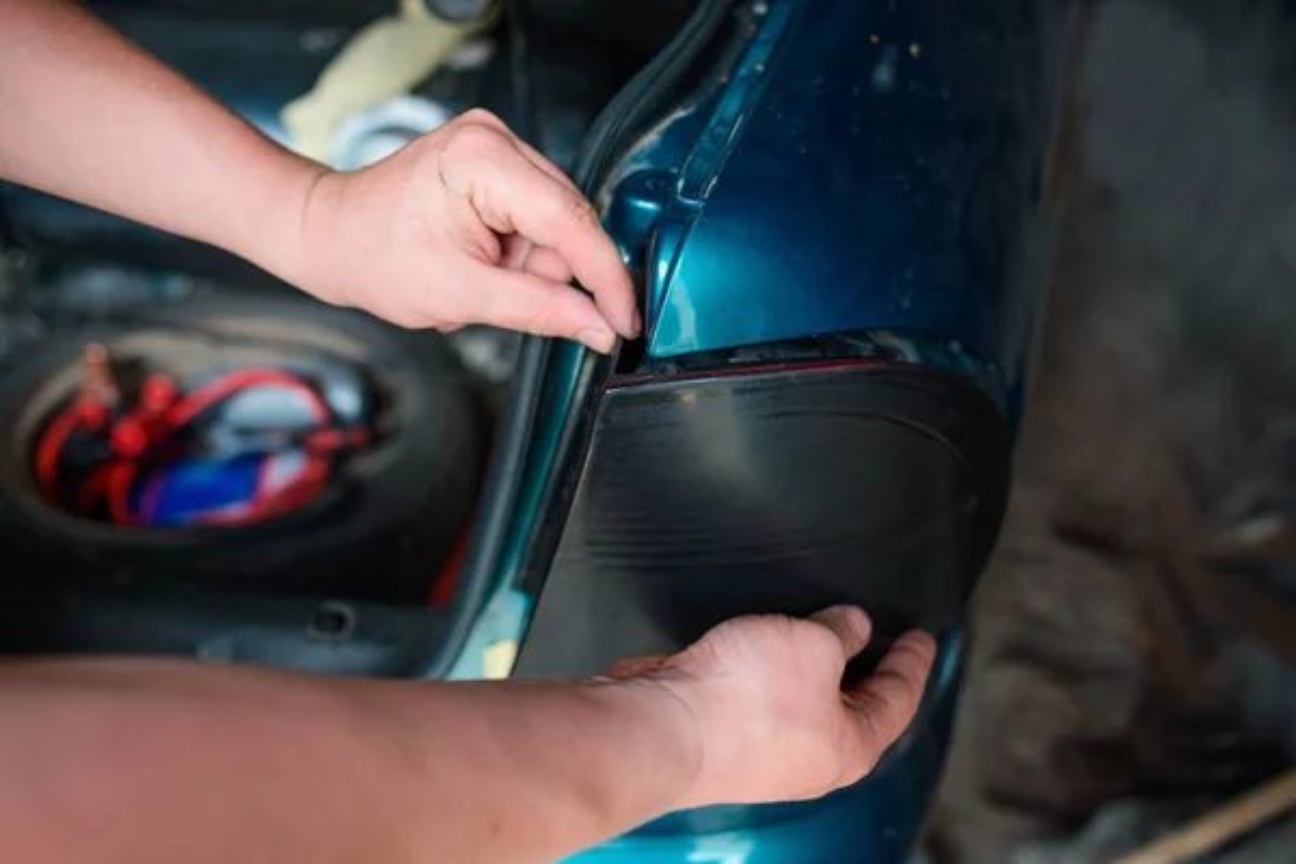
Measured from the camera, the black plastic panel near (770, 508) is 0.688 m away.
